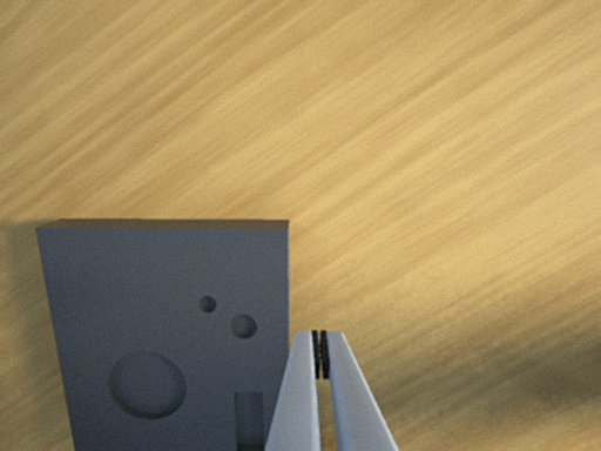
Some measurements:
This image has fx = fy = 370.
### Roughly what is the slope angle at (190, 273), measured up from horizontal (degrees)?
0

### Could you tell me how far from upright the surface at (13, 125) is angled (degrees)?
90

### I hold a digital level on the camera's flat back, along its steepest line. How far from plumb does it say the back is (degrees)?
76

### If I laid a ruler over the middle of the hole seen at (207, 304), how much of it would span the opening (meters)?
0.01

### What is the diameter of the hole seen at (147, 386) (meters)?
0.05

